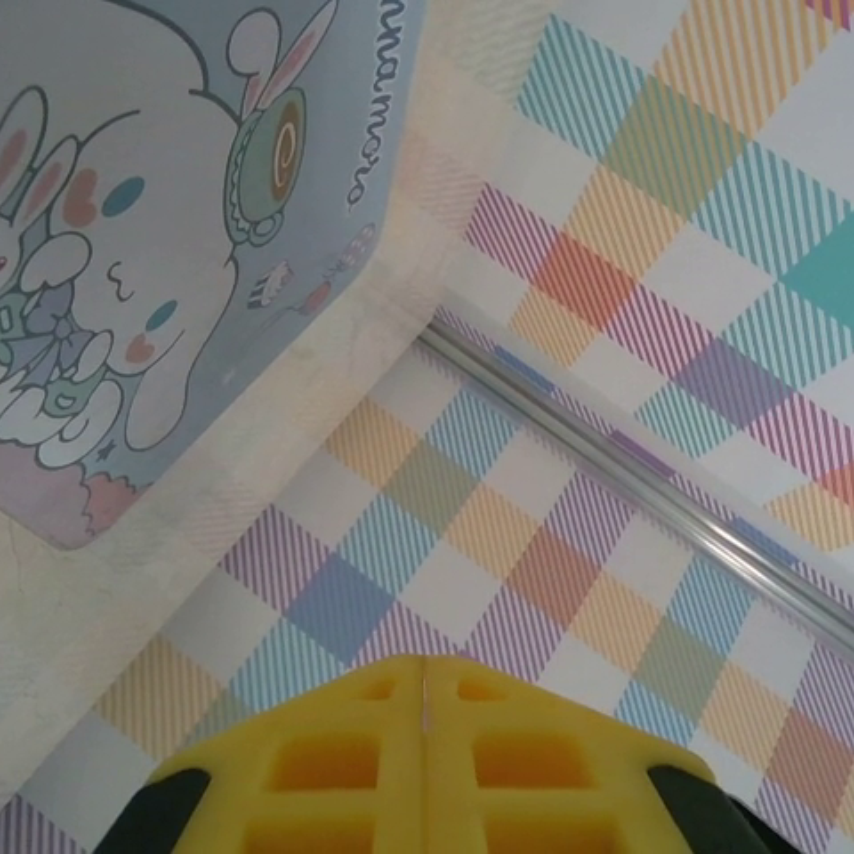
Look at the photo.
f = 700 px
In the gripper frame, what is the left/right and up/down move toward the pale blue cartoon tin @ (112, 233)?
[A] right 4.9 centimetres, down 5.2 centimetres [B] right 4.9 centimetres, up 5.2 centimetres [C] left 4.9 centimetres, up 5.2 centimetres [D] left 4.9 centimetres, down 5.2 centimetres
[C]
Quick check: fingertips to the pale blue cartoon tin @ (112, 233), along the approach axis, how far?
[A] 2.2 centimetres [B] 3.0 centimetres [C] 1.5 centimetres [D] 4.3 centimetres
[D]
